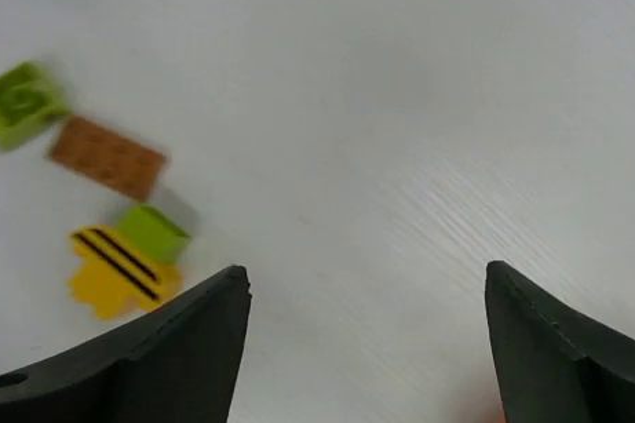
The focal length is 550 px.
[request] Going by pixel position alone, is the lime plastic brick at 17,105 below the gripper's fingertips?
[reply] No.
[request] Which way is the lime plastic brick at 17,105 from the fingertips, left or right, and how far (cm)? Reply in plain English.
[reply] Compared with the fingertips, the lime plastic brick at 17,105 sits off to the side by 20.7cm to the left.
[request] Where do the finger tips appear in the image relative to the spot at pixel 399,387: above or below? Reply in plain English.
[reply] In the image, the finger tips are above the spot at pixel 399,387.
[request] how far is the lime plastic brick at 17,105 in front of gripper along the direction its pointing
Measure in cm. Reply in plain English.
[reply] In the pointing direction, the distance still to close between the jaws and the lime plastic brick at 17,105 is 16.4cm.
